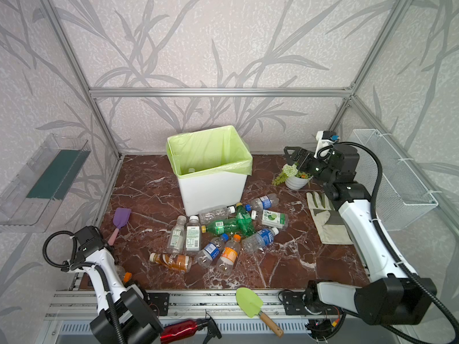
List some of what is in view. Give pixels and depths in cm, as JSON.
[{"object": "green plastic soda bottle", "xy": [219, 226], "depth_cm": 88.8}, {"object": "aluminium frame crossbar", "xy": [330, 92], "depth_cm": 97.6}, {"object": "green garden trowel", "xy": [251, 303], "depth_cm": 75.5}, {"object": "clear bottle white cap", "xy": [210, 214], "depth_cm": 93.3}]
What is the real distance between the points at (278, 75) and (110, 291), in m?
0.99
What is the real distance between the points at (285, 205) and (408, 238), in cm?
43.8
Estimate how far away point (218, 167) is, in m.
0.76
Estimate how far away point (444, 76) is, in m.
0.62
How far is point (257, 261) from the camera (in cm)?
85.1
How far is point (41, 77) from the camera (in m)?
0.72
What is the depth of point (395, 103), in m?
0.78
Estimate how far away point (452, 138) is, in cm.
59.6
